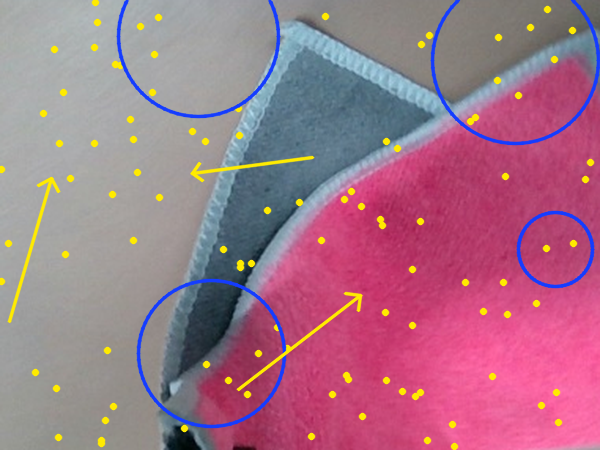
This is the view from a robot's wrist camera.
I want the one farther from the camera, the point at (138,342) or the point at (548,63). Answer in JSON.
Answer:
{"estimate": "point at (138,342)"}
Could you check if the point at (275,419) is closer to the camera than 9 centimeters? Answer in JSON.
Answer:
{"estimate": false}
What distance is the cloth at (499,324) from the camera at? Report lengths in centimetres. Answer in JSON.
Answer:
{"estimate_cm": 21.9}
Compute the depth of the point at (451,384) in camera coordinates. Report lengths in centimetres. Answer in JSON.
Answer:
{"estimate_cm": 22.7}
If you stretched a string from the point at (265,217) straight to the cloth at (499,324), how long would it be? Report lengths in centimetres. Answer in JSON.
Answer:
{"estimate_cm": 9.2}
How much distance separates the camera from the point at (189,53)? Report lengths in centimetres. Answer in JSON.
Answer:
{"estimate_cm": 19.8}
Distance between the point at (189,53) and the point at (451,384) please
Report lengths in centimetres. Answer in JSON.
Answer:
{"estimate_cm": 15.0}
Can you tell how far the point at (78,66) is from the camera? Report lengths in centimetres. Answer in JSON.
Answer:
{"estimate_cm": 20.1}
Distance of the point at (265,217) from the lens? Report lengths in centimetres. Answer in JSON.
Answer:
{"estimate_cm": 21.3}
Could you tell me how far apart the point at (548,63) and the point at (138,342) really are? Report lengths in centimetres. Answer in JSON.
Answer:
{"estimate_cm": 17.8}
